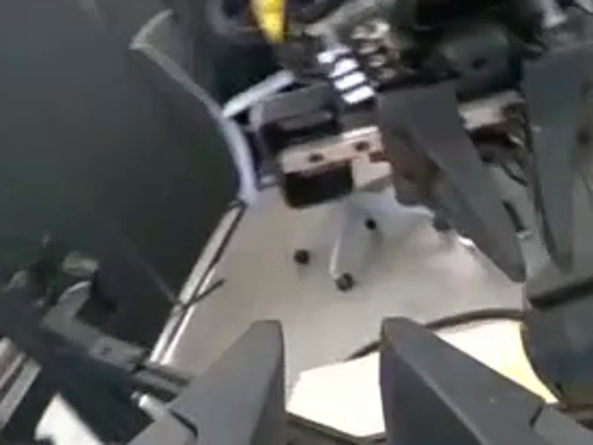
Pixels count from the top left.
whether pixel (452, 394) is farther from the viewer than pixel (359, 248)
Yes or no?
No
How far away does pixel (422, 306) sit from the point where this was shot, in cm?
Pixel (422, 306) is at a depth of 224 centimeters.
Depth of pixel (344, 271) from the viewer, in cm?
The distance from the camera to pixel (344, 271) is 263 centimeters.
Is pixel (112, 76) nearer the camera than pixel (310, 261), or is it the reverse?
From the camera's viewpoint, the closer of pixel (112, 76) and pixel (310, 261) is pixel (310, 261).
Please report the distance between the lens and pixel (78, 398). Use cm.
Measured from the camera, pixel (78, 398) is 53 centimeters away.
Measure how far pixel (452, 394) and pixel (344, 271) are from each other. Use cm.
distance from pixel (452, 394) to pixel (344, 271) is roughly 256 centimeters
